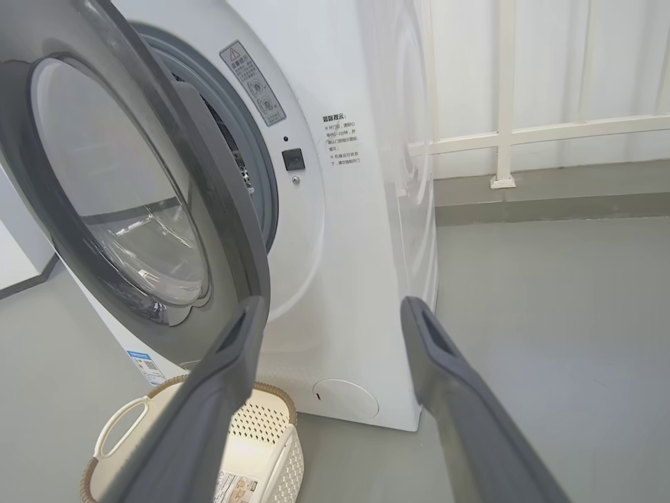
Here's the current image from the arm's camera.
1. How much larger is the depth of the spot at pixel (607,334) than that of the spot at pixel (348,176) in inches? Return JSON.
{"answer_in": 10.9}
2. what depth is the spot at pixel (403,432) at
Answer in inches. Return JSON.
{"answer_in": 20.1}
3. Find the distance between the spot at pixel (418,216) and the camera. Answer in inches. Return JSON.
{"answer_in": 18.8}
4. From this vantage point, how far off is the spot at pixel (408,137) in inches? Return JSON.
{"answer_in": 16.4}
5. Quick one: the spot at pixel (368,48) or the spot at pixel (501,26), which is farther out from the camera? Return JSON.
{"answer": "spot at pixel (501,26)"}
